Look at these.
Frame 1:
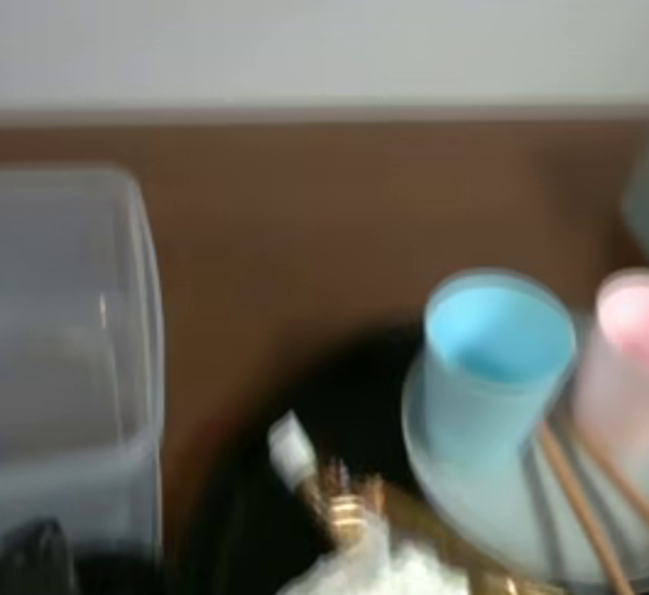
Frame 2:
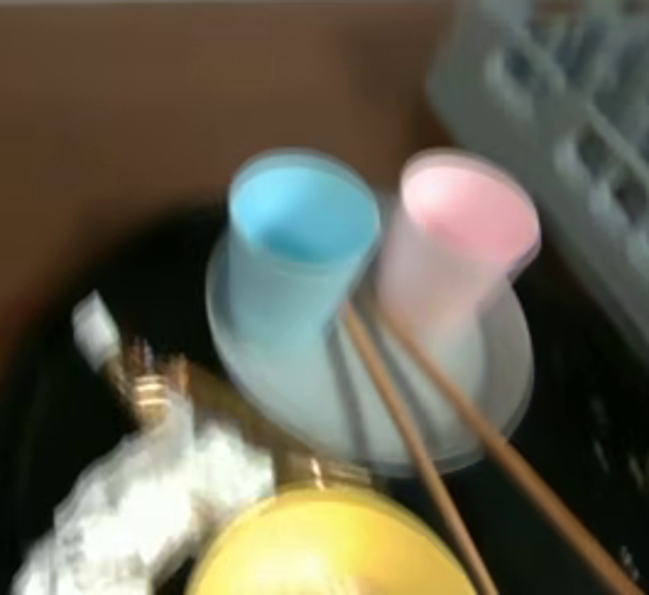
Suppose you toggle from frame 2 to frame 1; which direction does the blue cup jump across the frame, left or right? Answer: Right.
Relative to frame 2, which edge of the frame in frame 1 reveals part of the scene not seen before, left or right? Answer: Left.
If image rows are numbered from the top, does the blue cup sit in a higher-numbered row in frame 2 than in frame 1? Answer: No.
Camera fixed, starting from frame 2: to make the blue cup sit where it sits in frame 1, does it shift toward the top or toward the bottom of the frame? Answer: Toward the bottom.
